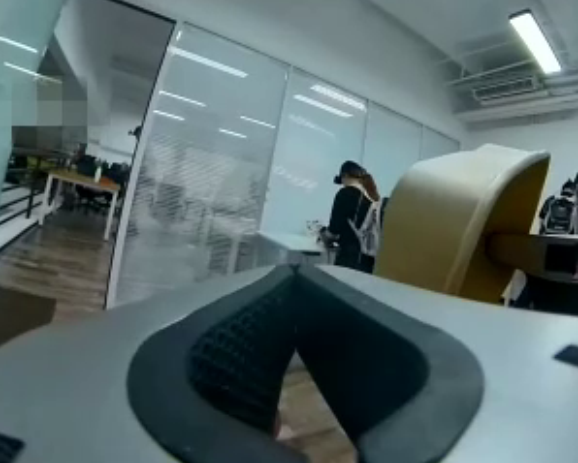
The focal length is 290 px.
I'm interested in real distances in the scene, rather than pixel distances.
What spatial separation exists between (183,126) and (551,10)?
4223mm

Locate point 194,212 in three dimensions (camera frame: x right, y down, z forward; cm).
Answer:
(-82.9, -14.6, 258.8)

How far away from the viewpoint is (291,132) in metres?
2.934

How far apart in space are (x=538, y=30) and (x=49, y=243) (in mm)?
6254

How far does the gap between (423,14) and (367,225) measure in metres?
2.975

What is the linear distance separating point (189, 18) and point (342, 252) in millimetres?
2500

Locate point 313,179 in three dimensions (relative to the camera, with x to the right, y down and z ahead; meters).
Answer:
(0.264, -0.558, 3.174)

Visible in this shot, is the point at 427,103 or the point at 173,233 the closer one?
the point at 173,233

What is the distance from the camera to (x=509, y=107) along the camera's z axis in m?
3.886

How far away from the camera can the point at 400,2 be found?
2.718 metres

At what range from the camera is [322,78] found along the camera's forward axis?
299.9 cm

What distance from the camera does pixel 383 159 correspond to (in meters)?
3.713

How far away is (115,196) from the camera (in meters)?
4.714

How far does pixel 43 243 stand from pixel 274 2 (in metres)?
4.153

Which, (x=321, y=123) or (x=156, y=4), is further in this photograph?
(x=321, y=123)

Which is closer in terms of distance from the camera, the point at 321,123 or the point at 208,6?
the point at 208,6

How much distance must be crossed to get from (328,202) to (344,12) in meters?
2.452

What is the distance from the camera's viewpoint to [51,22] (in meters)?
1.503

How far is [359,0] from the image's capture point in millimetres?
3050

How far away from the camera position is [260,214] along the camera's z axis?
9.610 feet

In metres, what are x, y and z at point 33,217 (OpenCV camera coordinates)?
(-3.919, 0.081, 3.877)
